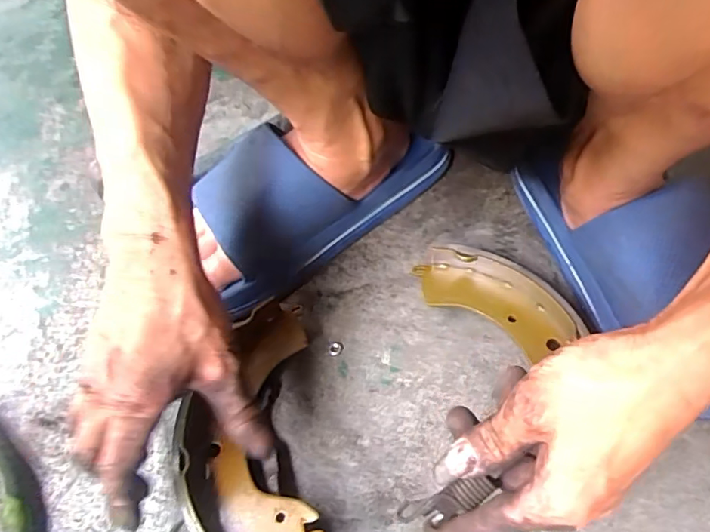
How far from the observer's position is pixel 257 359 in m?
0.39

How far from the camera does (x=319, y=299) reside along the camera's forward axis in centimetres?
44.5

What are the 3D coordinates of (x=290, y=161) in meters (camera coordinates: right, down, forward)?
(-0.047, -0.078, 0.428)

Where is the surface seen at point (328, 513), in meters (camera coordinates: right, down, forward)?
(-0.017, 0.164, 0.339)

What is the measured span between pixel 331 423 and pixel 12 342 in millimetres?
282

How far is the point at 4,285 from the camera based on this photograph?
0.51m

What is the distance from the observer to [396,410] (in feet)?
1.23

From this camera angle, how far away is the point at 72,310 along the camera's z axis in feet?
1.57

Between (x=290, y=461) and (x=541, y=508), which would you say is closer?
(x=541, y=508)

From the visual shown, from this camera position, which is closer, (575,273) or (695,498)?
(695,498)

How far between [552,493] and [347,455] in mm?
178

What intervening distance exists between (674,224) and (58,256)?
0.51m

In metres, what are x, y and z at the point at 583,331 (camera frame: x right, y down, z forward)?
(0.157, 0.045, 0.345)

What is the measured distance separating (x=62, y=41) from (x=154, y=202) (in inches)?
21.13

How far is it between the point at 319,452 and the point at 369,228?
203mm

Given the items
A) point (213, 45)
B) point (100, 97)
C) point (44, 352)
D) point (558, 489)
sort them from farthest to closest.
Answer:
1. point (44, 352)
2. point (100, 97)
3. point (213, 45)
4. point (558, 489)

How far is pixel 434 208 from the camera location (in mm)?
489

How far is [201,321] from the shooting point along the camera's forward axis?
1.043 ft

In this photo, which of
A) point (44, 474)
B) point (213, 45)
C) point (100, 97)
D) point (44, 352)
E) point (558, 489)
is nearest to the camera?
point (558, 489)

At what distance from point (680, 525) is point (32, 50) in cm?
84.3

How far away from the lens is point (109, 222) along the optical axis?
1.085 feet

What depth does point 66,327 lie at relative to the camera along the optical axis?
1.528 ft

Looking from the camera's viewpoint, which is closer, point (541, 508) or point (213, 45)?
point (541, 508)
